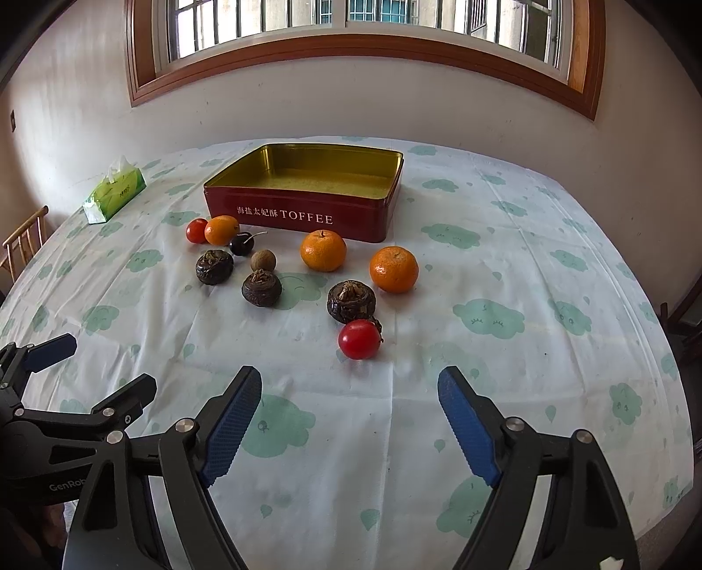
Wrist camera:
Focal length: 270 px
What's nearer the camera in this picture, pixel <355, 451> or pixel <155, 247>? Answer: pixel <355, 451>
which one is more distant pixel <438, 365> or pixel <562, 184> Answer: pixel <562, 184>
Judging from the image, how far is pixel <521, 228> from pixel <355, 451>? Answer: 0.357 m
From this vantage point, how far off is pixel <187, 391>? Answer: 0.166 m
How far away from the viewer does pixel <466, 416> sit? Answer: 0.084 m
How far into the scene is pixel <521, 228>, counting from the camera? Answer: 0.324 m
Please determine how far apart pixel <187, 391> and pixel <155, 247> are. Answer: 0.224 m
